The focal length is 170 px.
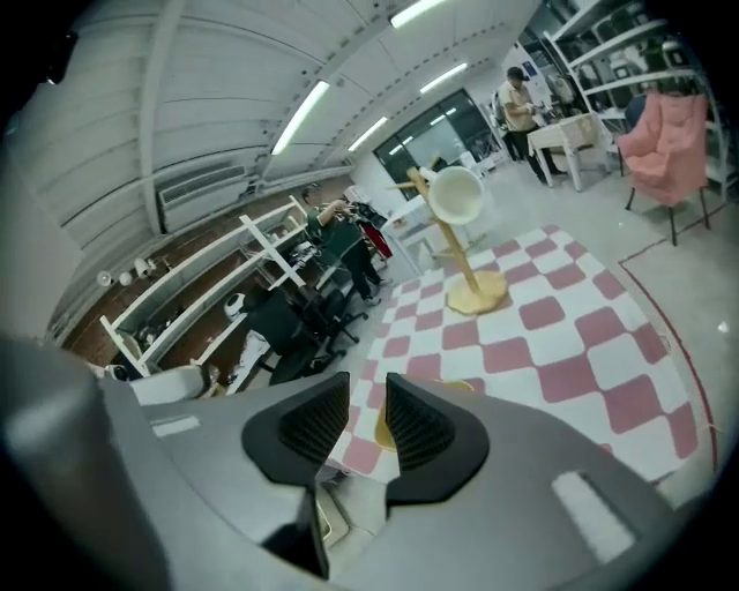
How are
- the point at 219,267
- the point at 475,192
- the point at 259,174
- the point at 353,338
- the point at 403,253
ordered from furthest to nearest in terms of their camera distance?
1. the point at 259,174
2. the point at 219,267
3. the point at 353,338
4. the point at 403,253
5. the point at 475,192

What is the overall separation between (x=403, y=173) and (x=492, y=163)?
8.285 ft

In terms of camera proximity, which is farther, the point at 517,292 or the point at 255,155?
the point at 255,155

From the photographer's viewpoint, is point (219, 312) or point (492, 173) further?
point (492, 173)

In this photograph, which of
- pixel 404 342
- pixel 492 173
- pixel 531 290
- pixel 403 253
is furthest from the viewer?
pixel 492 173

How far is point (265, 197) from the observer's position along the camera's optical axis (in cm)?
288.3

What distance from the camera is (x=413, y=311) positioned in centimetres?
53.8

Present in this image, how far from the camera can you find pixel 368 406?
0.36 m

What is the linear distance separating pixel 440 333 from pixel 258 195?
3.63 m

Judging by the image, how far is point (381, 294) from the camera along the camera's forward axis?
2.32m

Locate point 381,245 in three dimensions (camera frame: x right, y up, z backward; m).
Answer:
(0.219, 0.866, -3.213)

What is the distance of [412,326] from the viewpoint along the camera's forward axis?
1.601 feet

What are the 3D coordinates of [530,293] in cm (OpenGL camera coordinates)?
(34.7, -0.6, -29.8)

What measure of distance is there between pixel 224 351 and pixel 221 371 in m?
0.25

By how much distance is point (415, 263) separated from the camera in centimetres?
156.6

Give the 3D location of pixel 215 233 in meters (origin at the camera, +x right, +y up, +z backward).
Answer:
(-2.388, 0.887, -2.093)

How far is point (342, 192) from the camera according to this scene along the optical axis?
4.78 metres

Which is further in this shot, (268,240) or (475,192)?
(268,240)

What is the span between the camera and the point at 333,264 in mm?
2847

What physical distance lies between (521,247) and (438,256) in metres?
1.79

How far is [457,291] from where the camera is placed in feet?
1.49

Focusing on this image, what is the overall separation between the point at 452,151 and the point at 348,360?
5503 millimetres

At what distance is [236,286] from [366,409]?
267.5cm
